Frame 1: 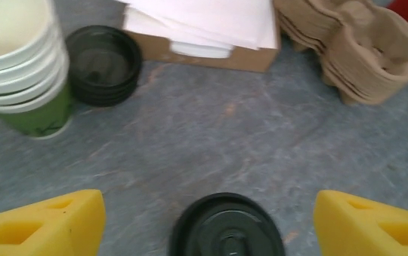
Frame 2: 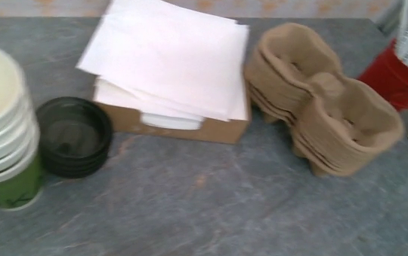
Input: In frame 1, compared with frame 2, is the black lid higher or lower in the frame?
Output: higher
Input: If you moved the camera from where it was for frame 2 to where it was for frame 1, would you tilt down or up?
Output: down
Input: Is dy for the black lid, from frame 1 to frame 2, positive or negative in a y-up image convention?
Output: negative
